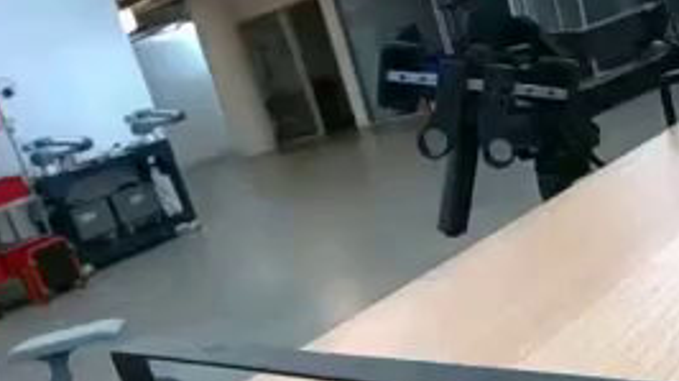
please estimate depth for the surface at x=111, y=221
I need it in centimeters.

523.2 cm.

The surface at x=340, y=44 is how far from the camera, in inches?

226.9 in.

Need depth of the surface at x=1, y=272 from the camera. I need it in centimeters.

487.1 cm.

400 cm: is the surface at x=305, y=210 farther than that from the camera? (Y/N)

Y.

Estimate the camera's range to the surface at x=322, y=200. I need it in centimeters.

523.8 cm.

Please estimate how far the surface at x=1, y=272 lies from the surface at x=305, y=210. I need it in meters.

1.766 m.

